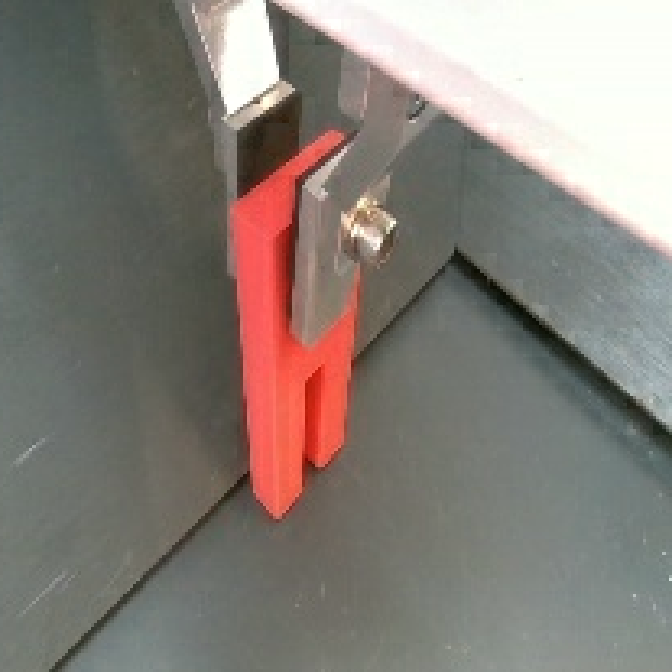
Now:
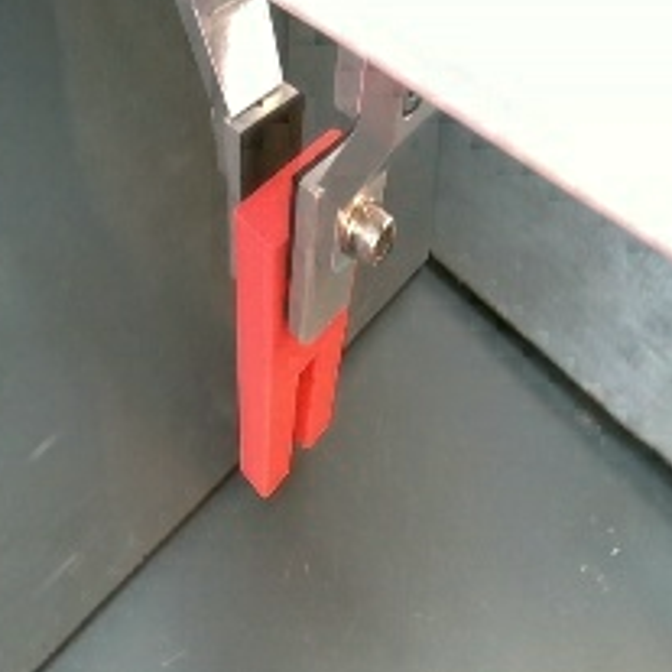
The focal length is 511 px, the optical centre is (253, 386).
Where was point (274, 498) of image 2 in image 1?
[287, 518]
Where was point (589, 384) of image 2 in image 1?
[635, 390]
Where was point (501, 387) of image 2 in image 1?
[536, 395]
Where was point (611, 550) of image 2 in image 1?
[667, 576]
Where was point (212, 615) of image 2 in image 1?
[218, 642]
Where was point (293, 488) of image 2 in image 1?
[308, 502]
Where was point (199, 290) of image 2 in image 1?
[206, 282]
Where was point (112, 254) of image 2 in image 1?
[109, 239]
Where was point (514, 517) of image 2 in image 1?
[554, 538]
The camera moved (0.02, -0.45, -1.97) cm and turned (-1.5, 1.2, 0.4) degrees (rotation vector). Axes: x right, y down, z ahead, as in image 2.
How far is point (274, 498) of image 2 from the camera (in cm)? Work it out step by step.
In image 1: (287, 518)
Lens distortion: small, but non-square pixels can throw off triangulation
Depth ≈ 22.3 cm
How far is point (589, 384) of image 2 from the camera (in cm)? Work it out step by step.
In image 1: (635, 390)
Lens distortion: small
With the camera's turn undone = (635, 390) rotated by (1.5, -1.2, -0.4) degrees = (619, 374)
Parallax in x = 619 - 589 = 30 px
Pixels from centre = 619 - 253 = 366 px
Depth = (focal length × move right - pixels from centre × move ahead) / parallax = (511 × 0.02 - 366 × (-1.97)) / 30 = (10.22 - (-721.02)) / 30 = 731.24 / 30 = 24.4 cm
